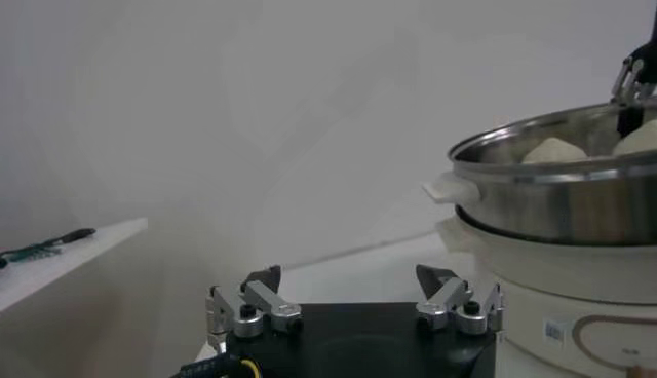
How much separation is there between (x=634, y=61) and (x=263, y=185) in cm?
61.1

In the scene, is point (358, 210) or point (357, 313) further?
point (358, 210)

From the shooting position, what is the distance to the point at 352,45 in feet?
2.16

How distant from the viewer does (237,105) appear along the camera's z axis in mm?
685

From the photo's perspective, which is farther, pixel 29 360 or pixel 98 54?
pixel 29 360

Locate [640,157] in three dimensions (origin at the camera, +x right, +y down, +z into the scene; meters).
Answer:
(0.219, -0.025, 0.238)

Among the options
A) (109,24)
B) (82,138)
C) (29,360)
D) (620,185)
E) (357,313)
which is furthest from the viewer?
(29,360)

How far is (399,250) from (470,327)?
0.55 metres

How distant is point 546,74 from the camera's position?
66.7 cm

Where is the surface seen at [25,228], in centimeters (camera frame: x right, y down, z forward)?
(-69.1, 8.2, 75.2)

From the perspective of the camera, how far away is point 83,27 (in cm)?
65.6

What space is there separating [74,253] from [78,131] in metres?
0.33

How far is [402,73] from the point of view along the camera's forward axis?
670 mm

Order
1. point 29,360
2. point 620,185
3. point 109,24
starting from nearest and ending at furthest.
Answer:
point 620,185 → point 109,24 → point 29,360

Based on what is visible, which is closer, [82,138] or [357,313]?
[357,313]

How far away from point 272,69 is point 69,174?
1.629 ft

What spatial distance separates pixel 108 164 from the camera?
28.13 inches

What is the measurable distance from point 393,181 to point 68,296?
2.647ft

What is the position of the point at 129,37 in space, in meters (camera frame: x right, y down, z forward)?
(-0.399, -0.305, 0.659)

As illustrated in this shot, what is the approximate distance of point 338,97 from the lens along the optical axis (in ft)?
2.23

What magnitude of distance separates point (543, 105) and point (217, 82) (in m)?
0.66

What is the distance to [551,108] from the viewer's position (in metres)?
0.68

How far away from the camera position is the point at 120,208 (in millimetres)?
736
